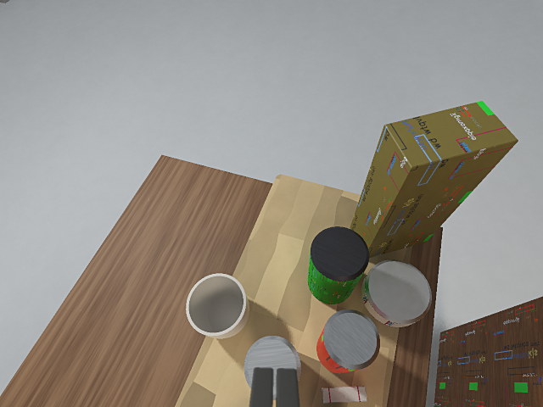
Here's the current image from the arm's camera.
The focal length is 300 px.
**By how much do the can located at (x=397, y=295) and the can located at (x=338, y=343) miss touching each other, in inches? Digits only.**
1.6

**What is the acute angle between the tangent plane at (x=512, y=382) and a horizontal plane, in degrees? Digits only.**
90

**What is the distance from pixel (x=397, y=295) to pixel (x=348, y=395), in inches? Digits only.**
5.3

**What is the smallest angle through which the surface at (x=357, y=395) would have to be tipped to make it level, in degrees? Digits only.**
0

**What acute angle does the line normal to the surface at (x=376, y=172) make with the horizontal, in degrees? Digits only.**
0

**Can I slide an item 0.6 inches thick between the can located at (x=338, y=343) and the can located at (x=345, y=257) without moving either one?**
Yes.

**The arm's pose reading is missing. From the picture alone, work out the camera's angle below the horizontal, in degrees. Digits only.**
59

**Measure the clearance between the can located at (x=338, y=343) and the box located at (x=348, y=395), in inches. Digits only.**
0.6

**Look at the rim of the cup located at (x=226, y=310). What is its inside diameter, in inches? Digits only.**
2.7

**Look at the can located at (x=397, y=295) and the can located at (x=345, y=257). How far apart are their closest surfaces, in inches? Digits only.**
0.4

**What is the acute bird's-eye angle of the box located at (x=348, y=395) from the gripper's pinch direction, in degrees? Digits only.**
4

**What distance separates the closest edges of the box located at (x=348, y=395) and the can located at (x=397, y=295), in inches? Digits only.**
3.2

